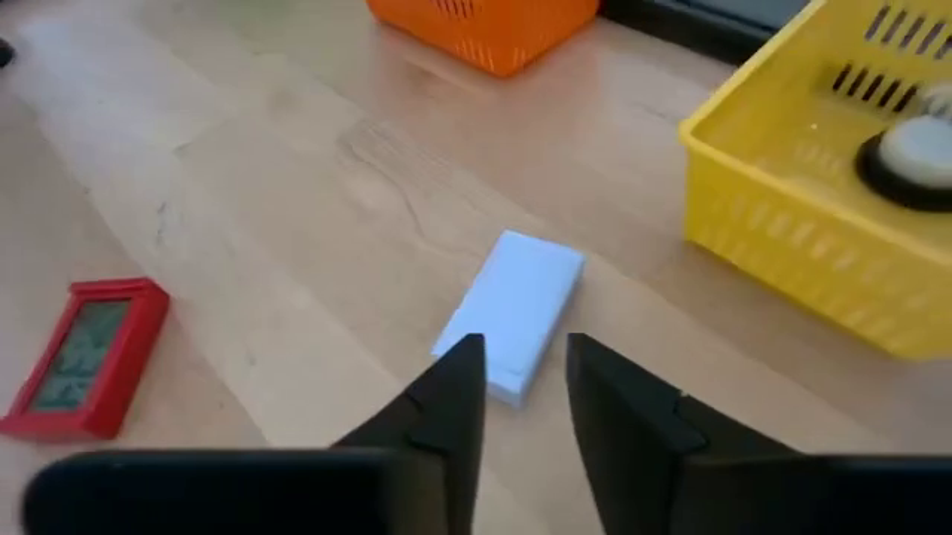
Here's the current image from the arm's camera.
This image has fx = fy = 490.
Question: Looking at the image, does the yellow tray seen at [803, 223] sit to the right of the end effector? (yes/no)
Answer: Yes

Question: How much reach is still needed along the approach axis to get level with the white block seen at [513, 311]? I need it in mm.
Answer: Roughly 64 millimetres ahead of the tips.

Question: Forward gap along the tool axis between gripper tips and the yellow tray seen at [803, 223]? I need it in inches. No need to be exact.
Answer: That'd be 2 inches.

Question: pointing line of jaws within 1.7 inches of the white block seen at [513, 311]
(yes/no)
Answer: Yes

